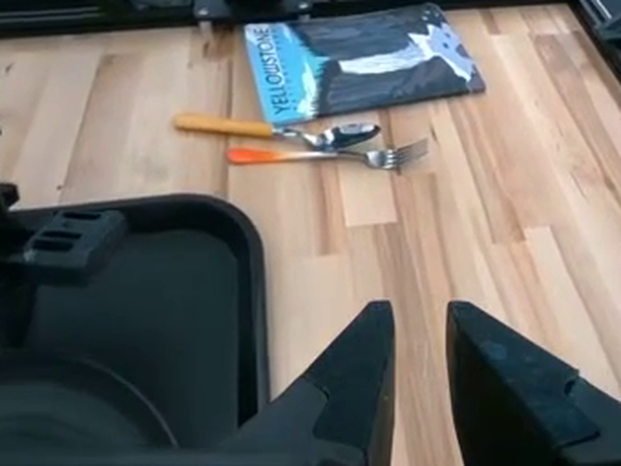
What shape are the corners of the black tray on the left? The tray's corners are rounded.
the spoon @ 285,128 further than 400 millimeters from cam
(yes/no) Yes.
How far into the scene is the spot at pixel 159,318, counting from the camera? ~428 millimeters.
What is the depth value of the spot at pixel 517,79? ~586 millimeters.
Quick one: the spot at pixel 15,90 or the fork @ 371,156, which is farther out from the camera? The spot at pixel 15,90.
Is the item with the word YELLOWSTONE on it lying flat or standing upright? Lying flat
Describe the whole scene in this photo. A wooden tabletop holds a spoon and a fork lying side by side, with a printed item reading YELLOWSTONE near the back edge. A black tray with a dark round object in it sits on the left. Dark gripper fingers reach in from the bottom of the view.
